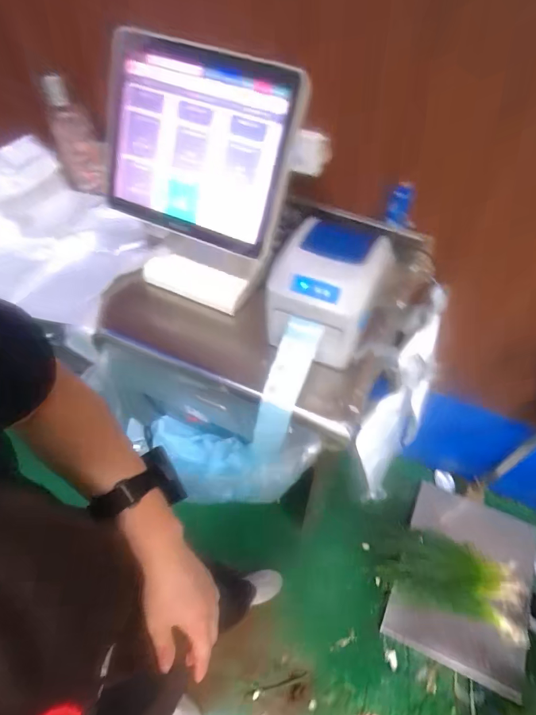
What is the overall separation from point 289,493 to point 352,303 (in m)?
0.745

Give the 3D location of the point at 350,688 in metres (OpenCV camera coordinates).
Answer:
(0.232, 0.934, 0.898)

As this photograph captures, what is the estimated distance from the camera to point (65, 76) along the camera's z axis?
0.903 m

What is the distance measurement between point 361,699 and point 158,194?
132.5cm

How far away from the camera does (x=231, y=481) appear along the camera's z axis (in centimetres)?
79.1

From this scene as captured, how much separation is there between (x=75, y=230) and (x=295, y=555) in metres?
1.066

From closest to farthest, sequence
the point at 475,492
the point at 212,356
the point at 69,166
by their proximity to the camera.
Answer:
the point at 212,356 → the point at 69,166 → the point at 475,492

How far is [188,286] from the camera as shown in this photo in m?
0.854

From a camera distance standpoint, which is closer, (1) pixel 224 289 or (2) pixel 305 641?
(1) pixel 224 289

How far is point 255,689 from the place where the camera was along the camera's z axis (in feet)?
2.997

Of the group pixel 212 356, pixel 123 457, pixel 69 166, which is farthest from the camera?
pixel 69 166

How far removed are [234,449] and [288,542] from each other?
1.465 ft

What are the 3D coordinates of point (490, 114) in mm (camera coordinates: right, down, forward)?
(276, -287, 477)

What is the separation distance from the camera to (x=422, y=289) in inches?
30.53

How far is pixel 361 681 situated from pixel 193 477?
2.545 ft

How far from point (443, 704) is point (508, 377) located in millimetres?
916

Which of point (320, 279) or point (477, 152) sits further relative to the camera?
point (320, 279)

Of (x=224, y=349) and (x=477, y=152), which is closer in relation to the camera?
(x=477, y=152)

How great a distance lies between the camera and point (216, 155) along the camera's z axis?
0.702 meters

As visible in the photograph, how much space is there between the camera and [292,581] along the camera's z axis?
106.7 cm

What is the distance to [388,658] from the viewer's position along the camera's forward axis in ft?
3.037

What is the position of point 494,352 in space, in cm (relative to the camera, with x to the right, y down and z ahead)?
(55.3, -0.2, 85.9)

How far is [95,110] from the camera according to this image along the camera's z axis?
93.5 centimetres
